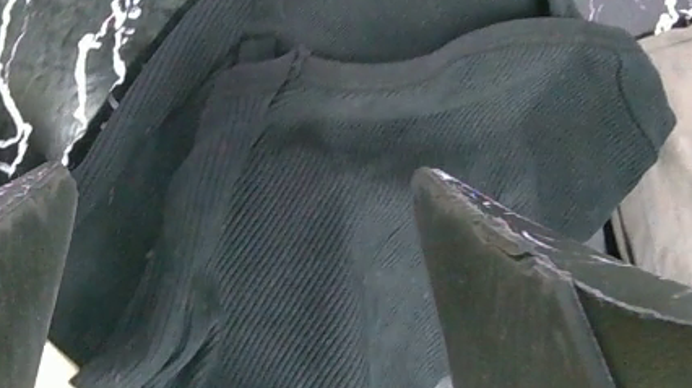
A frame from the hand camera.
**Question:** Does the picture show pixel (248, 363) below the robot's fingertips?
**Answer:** yes

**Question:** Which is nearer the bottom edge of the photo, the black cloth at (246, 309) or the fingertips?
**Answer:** the black cloth at (246, 309)

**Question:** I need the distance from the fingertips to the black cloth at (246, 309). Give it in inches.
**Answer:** 1.7 in

